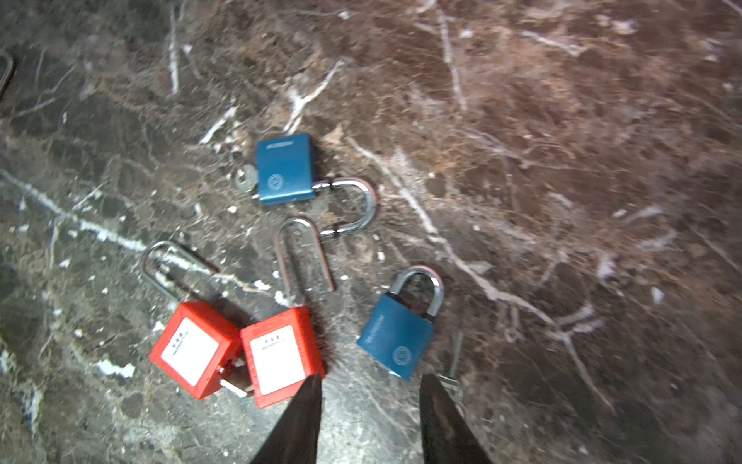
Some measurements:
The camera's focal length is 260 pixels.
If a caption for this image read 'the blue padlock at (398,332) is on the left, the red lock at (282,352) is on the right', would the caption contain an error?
yes

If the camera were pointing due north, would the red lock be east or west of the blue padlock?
west

